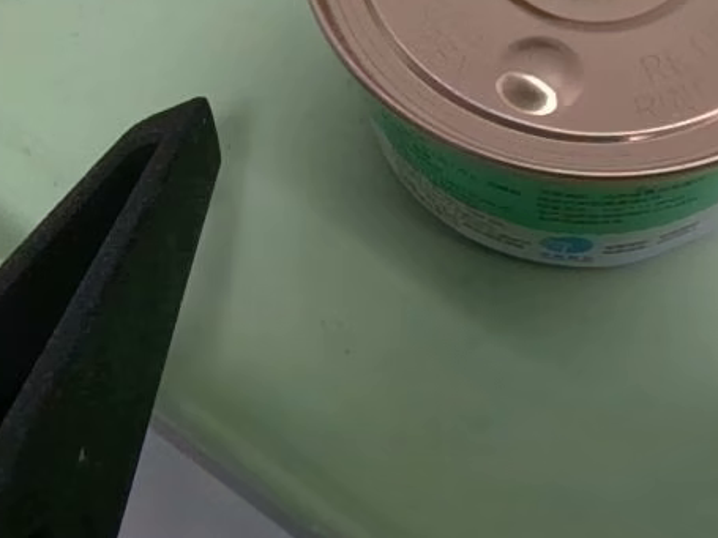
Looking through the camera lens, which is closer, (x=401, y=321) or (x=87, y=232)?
(x=87, y=232)

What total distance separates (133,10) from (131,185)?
5.7cm

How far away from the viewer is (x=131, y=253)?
9.8 cm

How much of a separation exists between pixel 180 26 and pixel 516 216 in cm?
6.5

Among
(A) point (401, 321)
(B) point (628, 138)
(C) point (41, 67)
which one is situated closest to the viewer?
(B) point (628, 138)

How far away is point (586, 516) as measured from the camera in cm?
12.3

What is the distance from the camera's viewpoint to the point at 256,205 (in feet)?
0.467

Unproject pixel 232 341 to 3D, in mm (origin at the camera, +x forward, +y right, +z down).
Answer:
(137, -16, 9)

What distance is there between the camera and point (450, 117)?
104 millimetres

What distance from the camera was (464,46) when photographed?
0.106 m

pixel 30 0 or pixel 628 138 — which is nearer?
pixel 628 138

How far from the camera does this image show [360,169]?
141 mm

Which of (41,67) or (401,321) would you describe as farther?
(41,67)

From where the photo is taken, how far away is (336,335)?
0.443 feet

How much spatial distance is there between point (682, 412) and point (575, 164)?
1.64 inches

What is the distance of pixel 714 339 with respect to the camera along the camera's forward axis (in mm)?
126

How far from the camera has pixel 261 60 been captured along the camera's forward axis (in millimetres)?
149

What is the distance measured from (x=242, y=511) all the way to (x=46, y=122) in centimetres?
6.2

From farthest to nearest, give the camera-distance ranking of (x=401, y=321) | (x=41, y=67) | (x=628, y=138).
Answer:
(x=41, y=67) > (x=401, y=321) > (x=628, y=138)

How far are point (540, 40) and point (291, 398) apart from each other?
0.056 m

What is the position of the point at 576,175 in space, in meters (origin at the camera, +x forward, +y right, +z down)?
(0.100, 0.022, -0.009)

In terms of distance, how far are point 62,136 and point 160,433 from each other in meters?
0.045

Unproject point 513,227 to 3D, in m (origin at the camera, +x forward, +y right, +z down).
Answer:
(0.121, 0.019, -0.005)
